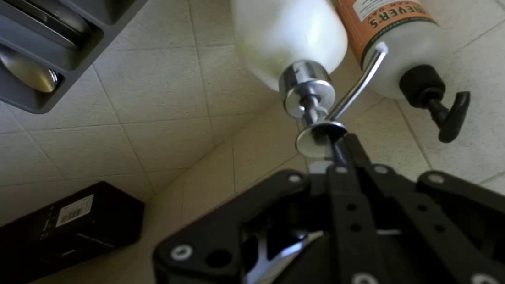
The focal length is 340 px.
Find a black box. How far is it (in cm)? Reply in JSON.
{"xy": [89, 223], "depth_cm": 45.2}
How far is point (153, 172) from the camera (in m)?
0.495
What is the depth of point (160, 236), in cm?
47.2
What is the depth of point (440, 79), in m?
0.236
